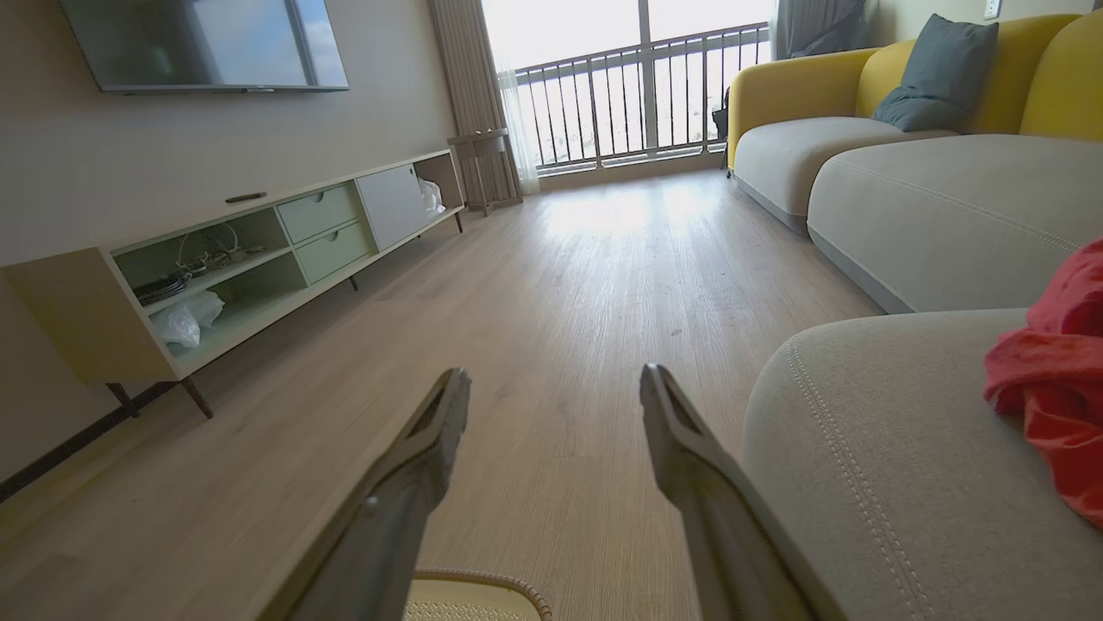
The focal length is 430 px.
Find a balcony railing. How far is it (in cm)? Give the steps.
Position in the image: (618, 104)
Edge pixels: (640, 46), (661, 155)
Span in pixels = √((661 - 640)² + (155 - 46)²) = 111 px
Real span ≈ 77.0 cm
Depth = focal length · real span / span in pixels = 430 · 77.0 / 111 = 298.3 cm
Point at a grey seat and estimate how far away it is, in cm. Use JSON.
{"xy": [901, 477], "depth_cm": 27.0}
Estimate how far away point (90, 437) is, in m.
1.12
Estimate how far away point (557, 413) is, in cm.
90.1
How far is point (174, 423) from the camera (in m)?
1.13
